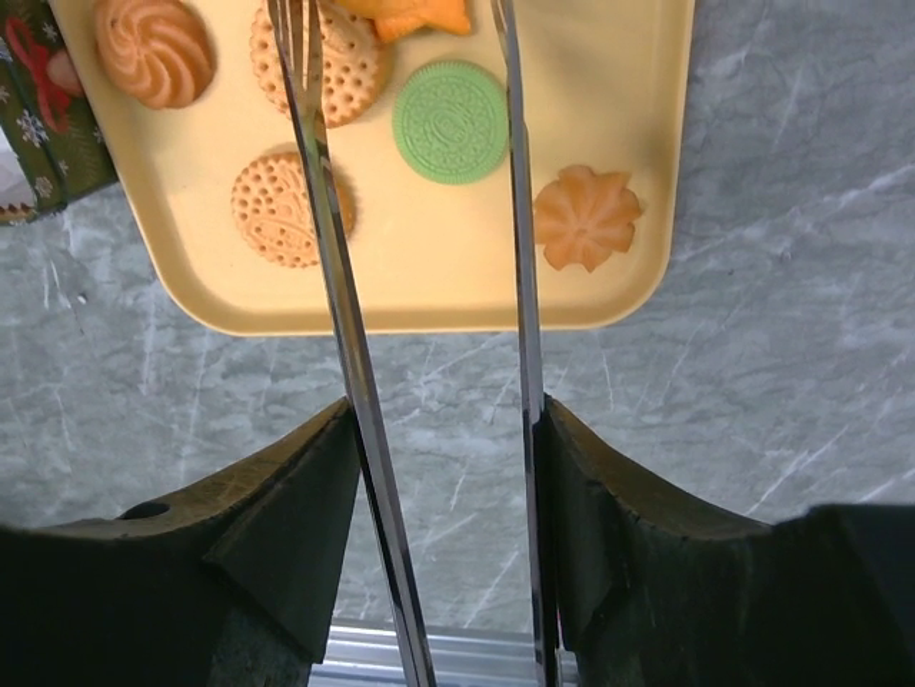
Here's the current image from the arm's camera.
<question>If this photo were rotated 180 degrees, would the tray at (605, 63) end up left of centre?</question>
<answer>yes</answer>
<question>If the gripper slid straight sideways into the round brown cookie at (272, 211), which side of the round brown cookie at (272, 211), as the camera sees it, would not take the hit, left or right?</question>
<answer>left</answer>
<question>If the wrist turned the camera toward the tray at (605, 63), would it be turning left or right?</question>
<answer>right</answer>
